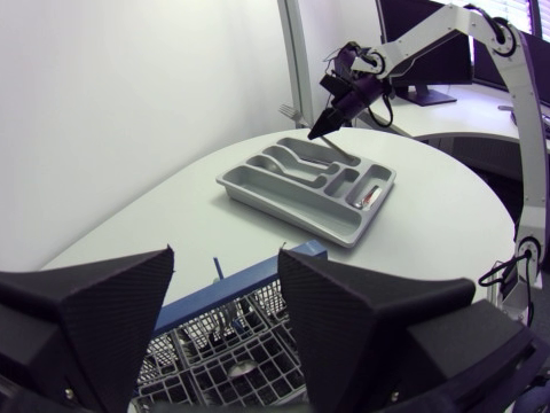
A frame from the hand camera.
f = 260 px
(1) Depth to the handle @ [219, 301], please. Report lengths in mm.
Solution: 163 mm
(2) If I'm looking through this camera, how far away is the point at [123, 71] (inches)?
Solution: 21.6 in
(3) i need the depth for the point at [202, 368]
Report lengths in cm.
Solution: 20.7 cm
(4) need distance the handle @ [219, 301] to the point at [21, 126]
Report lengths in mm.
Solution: 621 mm
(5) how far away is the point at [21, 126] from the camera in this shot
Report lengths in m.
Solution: 0.359 m
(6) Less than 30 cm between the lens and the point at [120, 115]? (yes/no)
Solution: No
